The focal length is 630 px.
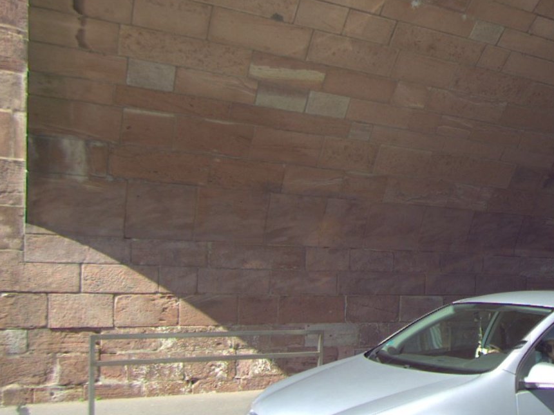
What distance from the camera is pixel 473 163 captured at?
26.4 ft

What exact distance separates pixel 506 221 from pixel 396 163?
2151 mm

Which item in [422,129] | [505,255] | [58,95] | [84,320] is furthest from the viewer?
[505,255]

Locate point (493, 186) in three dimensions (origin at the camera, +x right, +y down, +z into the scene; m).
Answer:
(2.95, -0.30, 8.36)

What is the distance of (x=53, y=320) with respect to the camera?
6.81 m

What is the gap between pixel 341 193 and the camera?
303 inches

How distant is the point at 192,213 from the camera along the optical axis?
725 cm

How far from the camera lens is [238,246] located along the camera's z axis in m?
7.48

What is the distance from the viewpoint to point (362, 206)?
25.9 feet

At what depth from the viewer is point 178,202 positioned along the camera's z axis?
716 cm

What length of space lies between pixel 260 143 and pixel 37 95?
2112 millimetres

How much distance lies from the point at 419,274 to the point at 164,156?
142 inches

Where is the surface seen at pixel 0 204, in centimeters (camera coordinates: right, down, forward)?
(-258, 0, 669)

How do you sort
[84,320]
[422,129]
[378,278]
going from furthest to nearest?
[378,278] > [422,129] > [84,320]

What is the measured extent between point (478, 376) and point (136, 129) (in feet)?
14.5

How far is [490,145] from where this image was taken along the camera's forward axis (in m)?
7.98

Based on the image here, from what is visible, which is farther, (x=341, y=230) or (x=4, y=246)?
(x=341, y=230)

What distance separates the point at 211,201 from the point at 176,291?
3.38 ft

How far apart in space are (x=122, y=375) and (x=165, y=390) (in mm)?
473

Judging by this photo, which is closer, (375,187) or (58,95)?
(58,95)

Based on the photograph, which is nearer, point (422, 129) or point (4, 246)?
point (4, 246)

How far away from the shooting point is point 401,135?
7.60m

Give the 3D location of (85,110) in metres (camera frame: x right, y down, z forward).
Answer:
(-1.73, -0.84, 6.48)
